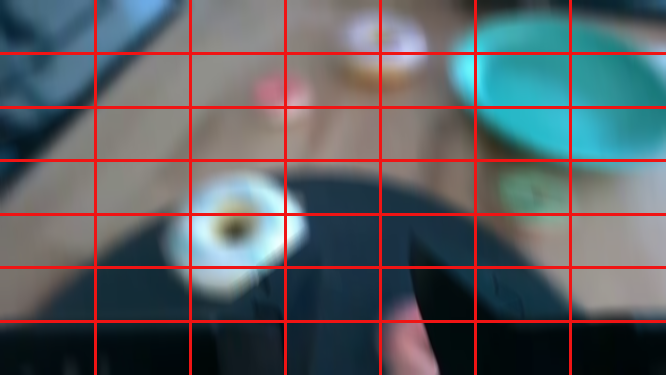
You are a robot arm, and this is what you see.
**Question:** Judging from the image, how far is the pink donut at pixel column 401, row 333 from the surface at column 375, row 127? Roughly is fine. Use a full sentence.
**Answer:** The straight-line distance between the pink donut at pixel column 401, row 333 and the surface at column 375, row 127 is 18 cm.

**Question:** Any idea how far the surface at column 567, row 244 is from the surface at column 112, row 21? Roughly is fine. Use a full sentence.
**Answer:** The straight-line distance between the surface at column 567, row 244 and the surface at column 112, row 21 is 52 cm.

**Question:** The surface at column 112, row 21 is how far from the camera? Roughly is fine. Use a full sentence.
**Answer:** The camera sees the surface at column 112, row 21 at a depth of 40 cm.

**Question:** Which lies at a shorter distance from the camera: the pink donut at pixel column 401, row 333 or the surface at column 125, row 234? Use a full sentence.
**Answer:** Measured from the camera, the closer of the pink donut at pixel column 401, row 333 and the surface at column 125, row 234 is the pink donut at pixel column 401, row 333.

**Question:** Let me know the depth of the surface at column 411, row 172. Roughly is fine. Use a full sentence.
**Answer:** Measured from the camera, the surface at column 411, row 172 is 27 cm away.

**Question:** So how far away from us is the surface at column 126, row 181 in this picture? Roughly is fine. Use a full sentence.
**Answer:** Looking through the camera, the surface at column 126, row 181 is about 27 cm away.

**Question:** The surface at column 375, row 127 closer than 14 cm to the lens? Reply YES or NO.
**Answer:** NO.

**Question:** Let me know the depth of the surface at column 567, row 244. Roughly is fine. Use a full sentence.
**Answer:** The estimated depth of the surface at column 567, row 244 from the camera is 23 cm.

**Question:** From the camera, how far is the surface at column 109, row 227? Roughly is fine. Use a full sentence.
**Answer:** From the lens, the surface at column 109, row 227 is about 24 cm away.

